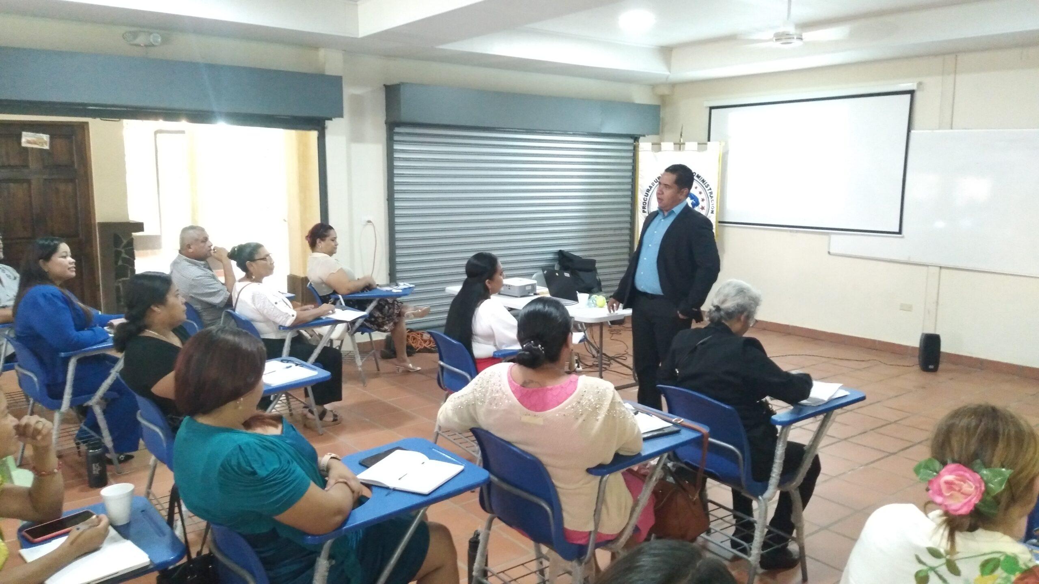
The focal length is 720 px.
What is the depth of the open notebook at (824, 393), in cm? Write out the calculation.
Edge pixels: (799, 402), (849, 393)
Actual size ≈ 19.5 cm
Apparent size = √((849 − 799)² + (402 − 393)²) = 51 px
Distance = focal length × actual size ÷ apparent size = 720 × 19.5 ÷ 51 = 275.3 cm
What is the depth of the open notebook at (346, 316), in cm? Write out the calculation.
Edge pixels: (327, 314), (366, 315)
Actual size ≈ 24.8 cm
Apparent size = √((366 − 327)² + (315 − 314)²) = 39 px
Distance = focal length × actual size ÷ apparent size = 720 × 24.8 ÷ 39 = 457.8 cm
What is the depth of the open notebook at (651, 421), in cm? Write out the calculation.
Edge pixels: (630, 409), (680, 427)
Actual size ≈ 17.5 cm
Apparent size = √((680 − 630)² + (427 − 409)²) = 53 px
Distance = focal length × actual size ÷ apparent size = 720 × 17.5 ÷ 53 = 237.7 cm
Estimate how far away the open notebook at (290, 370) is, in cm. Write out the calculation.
Edge pixels: (265, 383), (316, 371)
Actual size ≈ 23.5 cm
Apparent size = √((316 − 265)² + (383 − 371)²) = 52 px
Distance = focal length × actual size ÷ apparent size = 720 × 23.5 ÷ 52 = 325.4 cm
